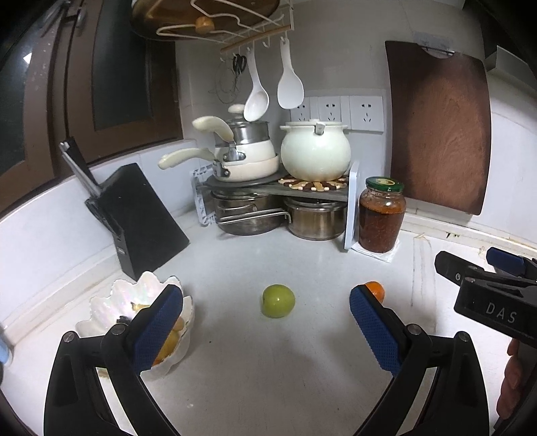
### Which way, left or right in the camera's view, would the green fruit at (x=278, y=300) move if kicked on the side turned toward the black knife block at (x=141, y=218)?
right

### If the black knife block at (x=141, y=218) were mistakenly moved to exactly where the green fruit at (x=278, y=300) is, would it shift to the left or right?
right

